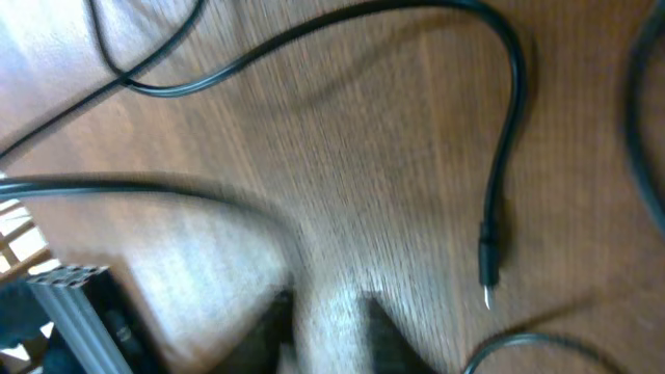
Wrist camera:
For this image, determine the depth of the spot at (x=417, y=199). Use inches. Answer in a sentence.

The camera is 4.6 inches from the spot at (x=417, y=199).

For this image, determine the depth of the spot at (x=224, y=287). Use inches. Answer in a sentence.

The camera is 7.2 inches from the spot at (x=224, y=287).

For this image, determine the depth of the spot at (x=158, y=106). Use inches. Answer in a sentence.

The camera is 5.8 inches from the spot at (x=158, y=106).

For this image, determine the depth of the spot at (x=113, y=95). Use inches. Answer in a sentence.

The camera is 6.1 inches from the spot at (x=113, y=95).

